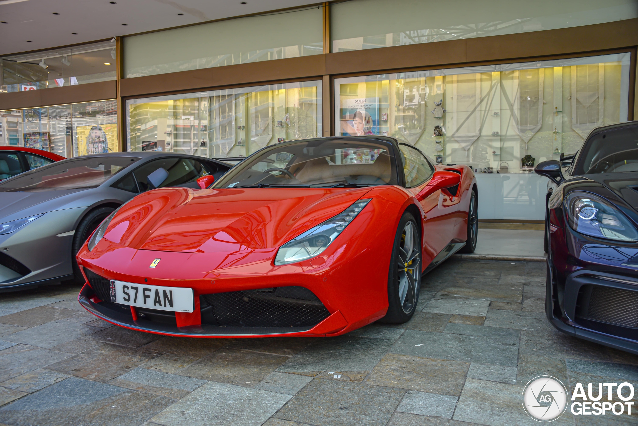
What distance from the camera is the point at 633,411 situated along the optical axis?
5.26 ft

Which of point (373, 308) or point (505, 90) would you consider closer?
point (373, 308)

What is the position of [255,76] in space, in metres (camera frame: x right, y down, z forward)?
(-1.10, -2.36, 8.29)

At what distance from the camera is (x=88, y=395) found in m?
1.78

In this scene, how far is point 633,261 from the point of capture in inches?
71.8

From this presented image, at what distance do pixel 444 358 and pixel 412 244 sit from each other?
29.1 inches

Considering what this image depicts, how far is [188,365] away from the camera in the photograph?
2.08 metres

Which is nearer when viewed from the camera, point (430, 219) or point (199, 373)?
point (199, 373)

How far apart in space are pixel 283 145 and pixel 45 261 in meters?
1.81

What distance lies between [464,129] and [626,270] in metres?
5.84

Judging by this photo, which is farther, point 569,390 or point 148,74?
point 148,74

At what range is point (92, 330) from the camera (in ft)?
8.39

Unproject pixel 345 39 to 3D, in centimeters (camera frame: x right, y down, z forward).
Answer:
(42, -281, 773)

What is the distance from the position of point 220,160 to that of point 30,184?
6.19ft

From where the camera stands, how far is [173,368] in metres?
2.05

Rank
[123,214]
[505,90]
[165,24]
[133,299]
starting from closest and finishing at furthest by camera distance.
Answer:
[133,299]
[123,214]
[505,90]
[165,24]

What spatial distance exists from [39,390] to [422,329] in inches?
68.8

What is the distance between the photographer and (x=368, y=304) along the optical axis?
215 centimetres

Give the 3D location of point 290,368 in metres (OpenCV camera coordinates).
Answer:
(-0.12, 0.66, 2.03)

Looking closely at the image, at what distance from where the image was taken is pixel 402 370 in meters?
1.97

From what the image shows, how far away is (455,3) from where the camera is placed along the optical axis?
709 centimetres

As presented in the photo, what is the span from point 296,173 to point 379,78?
4.93 meters

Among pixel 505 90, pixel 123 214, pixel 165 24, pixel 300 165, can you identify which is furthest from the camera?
pixel 165 24
